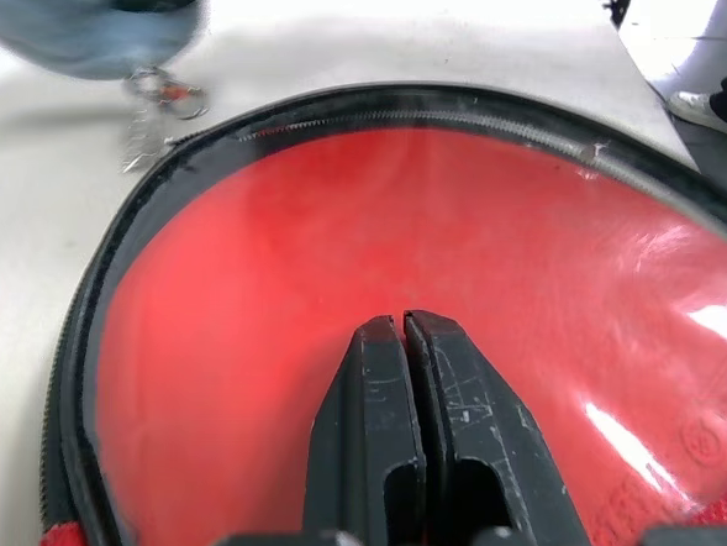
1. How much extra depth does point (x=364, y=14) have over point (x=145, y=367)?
18.5 centimetres
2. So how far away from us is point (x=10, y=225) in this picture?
16.4 centimetres
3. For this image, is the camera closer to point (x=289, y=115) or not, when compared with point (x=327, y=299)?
No
